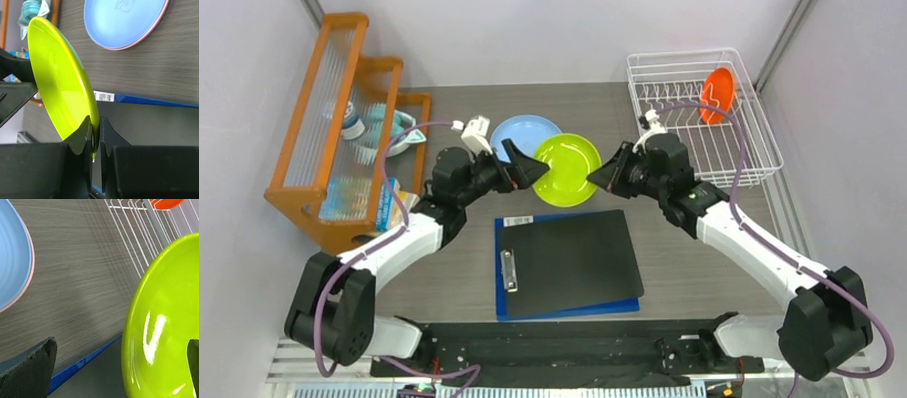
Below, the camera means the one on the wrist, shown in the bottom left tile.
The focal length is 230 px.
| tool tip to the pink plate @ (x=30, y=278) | 189 millimeters |
